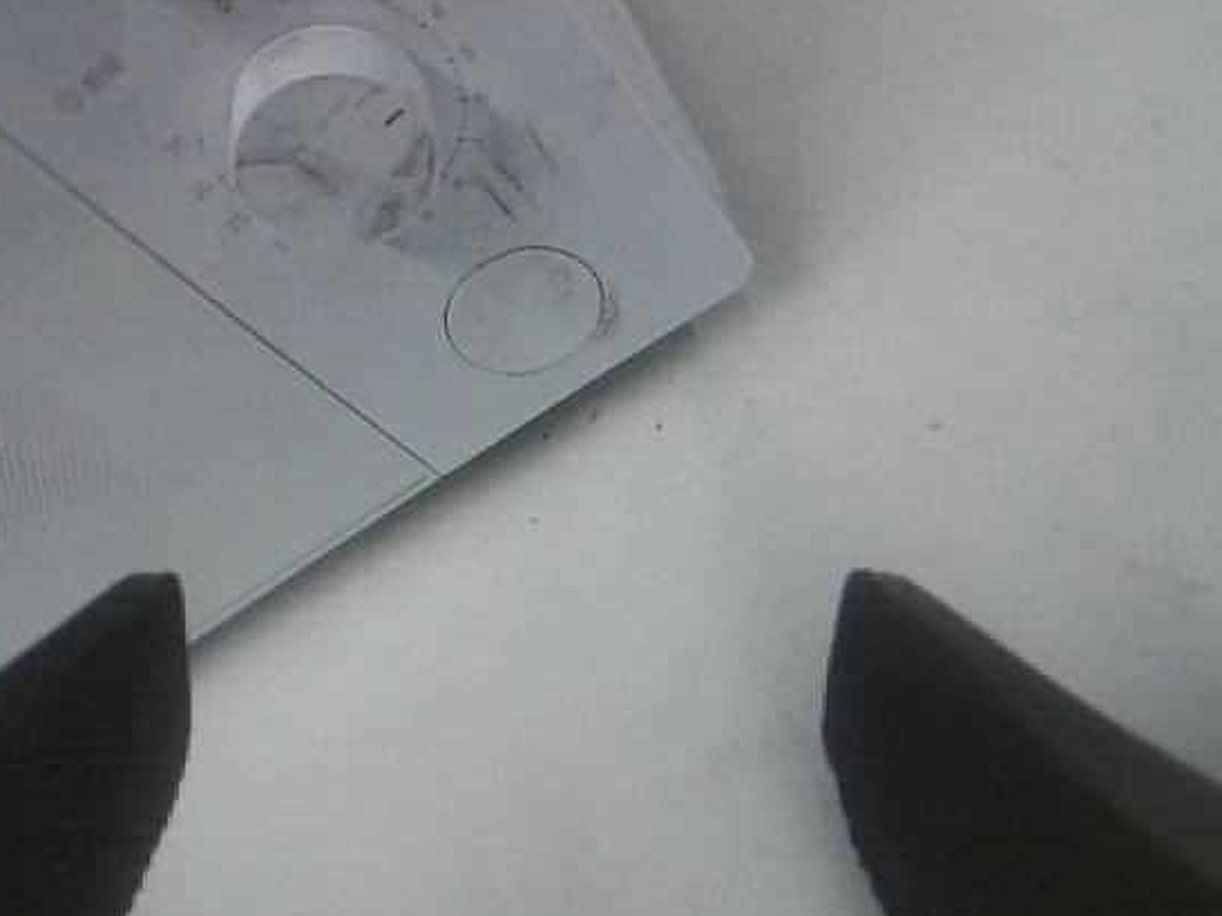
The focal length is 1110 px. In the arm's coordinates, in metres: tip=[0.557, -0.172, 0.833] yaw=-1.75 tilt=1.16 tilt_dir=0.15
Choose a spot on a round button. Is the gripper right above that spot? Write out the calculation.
Round button: pixel (523, 307)
Spot straight below the gripper: (862, 873)
Error right in the image ≈ -0.036 m
Error up in the image ≈ 0.114 m
Image right, in the arm's axes = (cos(yaw), sin(yaw)) = (cos(-1.75), sin(-1.75)) = (-0.178, -0.984)
Image up, in the arm's axes = (-sin(yaw), cos(yaw)) = (0.984, -0.178)
Move = error right × image right + error up × image up = -0.036 × (-0.178, -0.984) + 0.114 × (0.984, -0.178) = (0.119, 0.015) m
Target = tip + move = (0.557, -0.172) + (0.119, 0.015) = (0.676, -0.157) m
Length of the move = √(0.119² + 0.015²) = 0.120 m
Lined up (within 0.02 m)? 0.120 ≥ 0.02, so no
